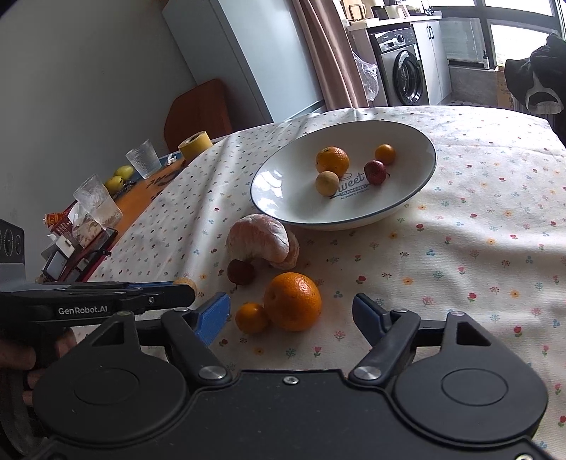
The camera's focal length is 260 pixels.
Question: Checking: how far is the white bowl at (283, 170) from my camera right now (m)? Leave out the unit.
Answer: 0.337

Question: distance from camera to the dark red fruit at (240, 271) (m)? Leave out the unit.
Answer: 0.238

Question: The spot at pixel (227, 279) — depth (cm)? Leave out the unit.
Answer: 25.8

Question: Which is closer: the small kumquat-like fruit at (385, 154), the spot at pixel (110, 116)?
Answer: small kumquat-like fruit at (385, 154)

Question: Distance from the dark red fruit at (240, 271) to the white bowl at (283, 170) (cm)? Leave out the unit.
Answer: 15.8

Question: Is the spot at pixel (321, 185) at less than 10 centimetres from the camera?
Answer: no

